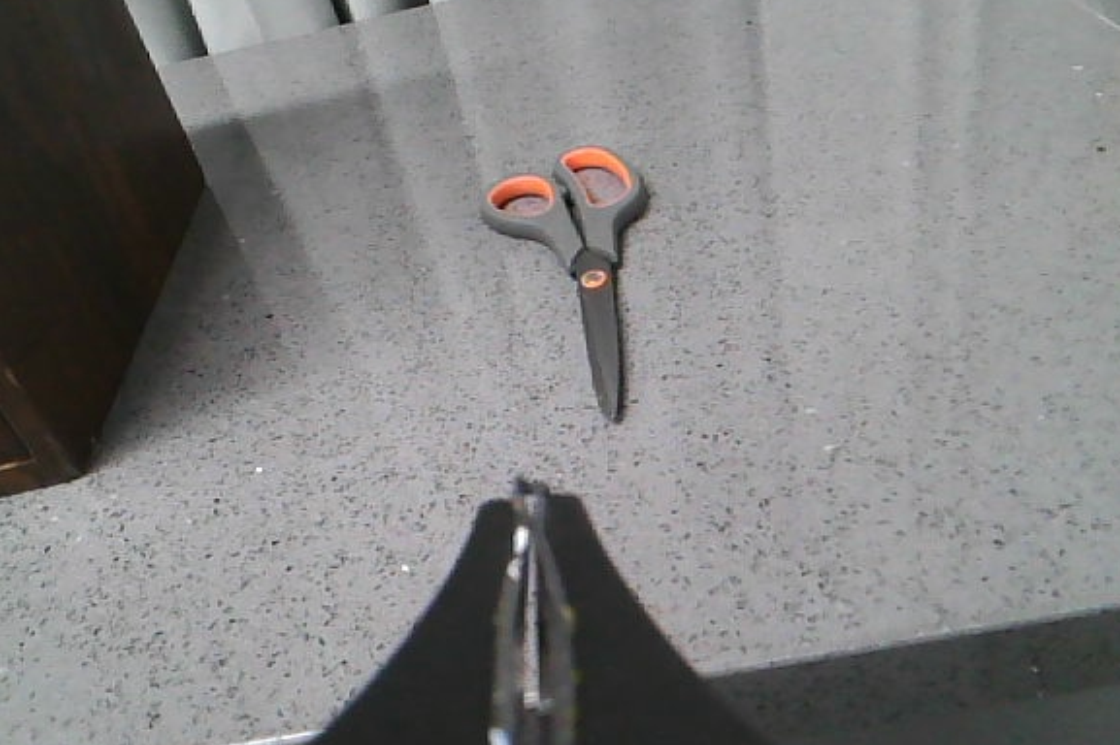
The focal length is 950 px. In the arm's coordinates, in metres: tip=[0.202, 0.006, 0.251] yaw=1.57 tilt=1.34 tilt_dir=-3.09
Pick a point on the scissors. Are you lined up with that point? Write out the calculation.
Scissors: pixel (571, 239)
Where the gripper would land, going straight down: below the image
Offset right in the image ≈ -0.009 m
Offset up in the image ≈ 0.291 m
Image right, in the arm's axes = (cos(yaw), sin(yaw)) = (cos(1.57), sin(1.57)) = (0.001, 1.000)
Image up, in the arm's axes = (-sin(yaw), cos(yaw)) = (-1.000, 0.001)
Move = offset right × image right + offset up × image up = -0.009 × (0.001, 1.000) + 0.291 × (-1.000, 0.001) = (-0.291, -0.009) m
New position = tip + move = (0.202, 0.006) + (-0.291, -0.009) = (-0.089, -0.003) m
Distance to move = √((-0.291)² + (-0.009)²) = 0.291 m
Lined up (within 0.02 m)? 0.291 ≥ 0.02, so no
